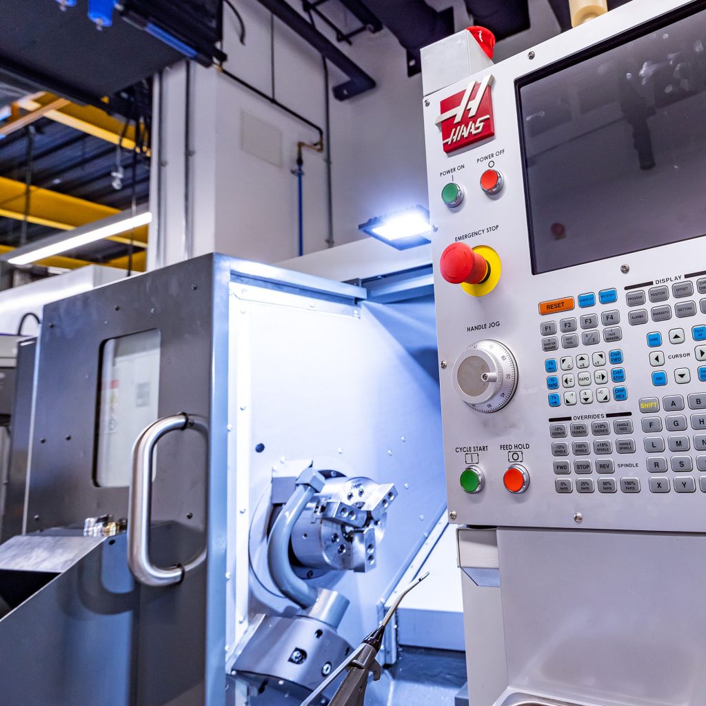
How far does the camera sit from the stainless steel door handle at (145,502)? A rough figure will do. roughly 54 inches
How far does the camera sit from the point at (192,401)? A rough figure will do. roughly 58 inches
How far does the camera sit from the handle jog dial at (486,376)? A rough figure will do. roughly 44 inches
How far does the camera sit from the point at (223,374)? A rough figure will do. roughly 58 inches
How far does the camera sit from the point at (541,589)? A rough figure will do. roughly 44 inches
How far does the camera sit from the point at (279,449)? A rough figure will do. roughly 61 inches
